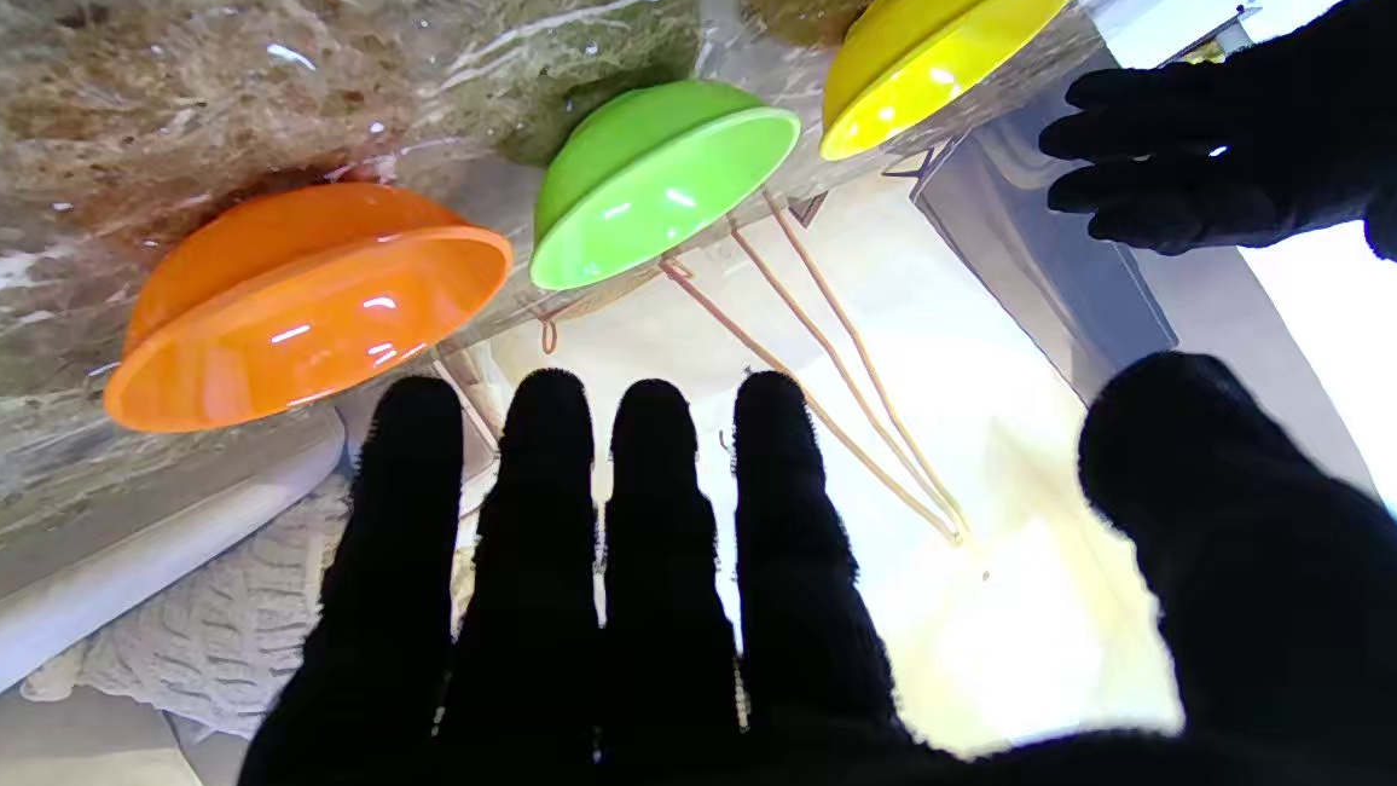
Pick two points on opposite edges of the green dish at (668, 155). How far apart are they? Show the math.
Actual span ~ 11.0 cm
Opposite edges: (535, 245), (756, 98)
Span in pixels = sqrt((756 - 535)**2 + (245 - 98)**2) = 265 px
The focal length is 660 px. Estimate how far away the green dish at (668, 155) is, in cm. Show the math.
Depth = focal length * actual span / span in pixels = 660 * 11.0 / 265 = 27.4 cm
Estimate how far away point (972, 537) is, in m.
0.74
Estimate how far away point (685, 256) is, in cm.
77.6
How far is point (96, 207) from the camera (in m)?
0.20
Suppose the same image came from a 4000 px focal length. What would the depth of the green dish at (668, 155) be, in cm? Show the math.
Depth = focal length * actual span / span in pixels = 4000 * 11.0 / 265 = 166.0 cm
